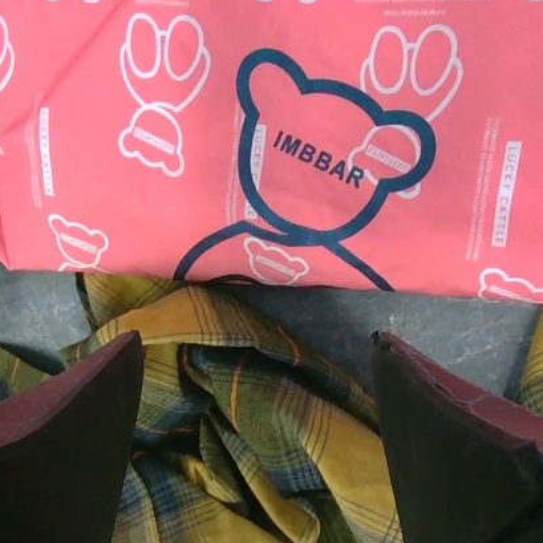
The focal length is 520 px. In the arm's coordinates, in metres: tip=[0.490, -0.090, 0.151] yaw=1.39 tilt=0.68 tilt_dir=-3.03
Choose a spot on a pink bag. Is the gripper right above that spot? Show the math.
Pink bag: pixel (452, 126)
Spot straight below the gripper: (304, 265)
Error right in the picture ≈ 0.061 m
Error up in the picture ≈ 0.062 m
Picture right, in the arm's axes = (cos(yaw), sin(yaw)) = (cos(1.39), sin(1.39)) = (0.180, 0.984)
Picture up, in the arm's axes = (-sin(yaw), cos(yaw)) = (-0.984, 0.180)
Move = error right × picture right + error up × picture up = 0.061 × (0.180, 0.984) + 0.062 × (-0.984, 0.180) = (-0.050, 0.071) m
Goal = tip + move = (0.490, -0.090) + (-0.050, 0.071) = (0.440, -0.019) m
Length of the move = √((-0.050)² + 0.071²) = 0.087 m
Lined up (within 0.02 m)? 0.087 ≥ 0.02, so no
